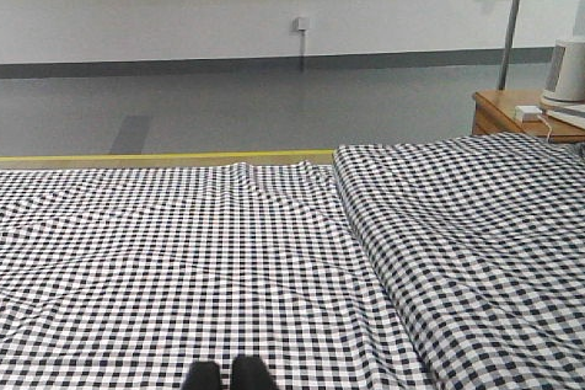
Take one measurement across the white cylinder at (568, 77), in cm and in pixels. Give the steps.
Actual span ~ 18.4 cm
Endpoints: (565, 101), (575, 36)
Span in the image = sqrt((575 - 565)**2 + (101 - 36)**2) = 66 px
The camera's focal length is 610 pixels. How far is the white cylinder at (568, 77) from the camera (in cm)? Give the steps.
Depth = focal length * actual span / span in the image = 610 * 18.4 / 66 = 170.1 cm
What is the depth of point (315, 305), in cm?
93.7
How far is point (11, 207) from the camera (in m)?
1.311
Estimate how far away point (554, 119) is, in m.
1.696
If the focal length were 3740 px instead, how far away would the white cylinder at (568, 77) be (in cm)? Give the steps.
Depth = focal length * actual span / span in the image = 3740 * 18.4 / 66 = 1042.7 cm
